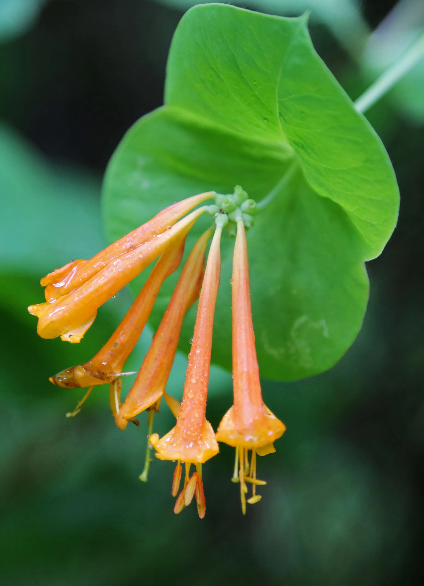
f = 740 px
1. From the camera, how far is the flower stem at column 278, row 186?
Approx. 11.9 cm
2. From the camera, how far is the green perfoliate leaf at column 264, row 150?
Approx. 11.9 cm
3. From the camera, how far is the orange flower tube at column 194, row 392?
Approx. 8.9 cm
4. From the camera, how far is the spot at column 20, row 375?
Approx. 15.4 cm
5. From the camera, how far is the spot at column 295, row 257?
Approx. 11.6 cm
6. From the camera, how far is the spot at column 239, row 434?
Approx. 8.5 cm
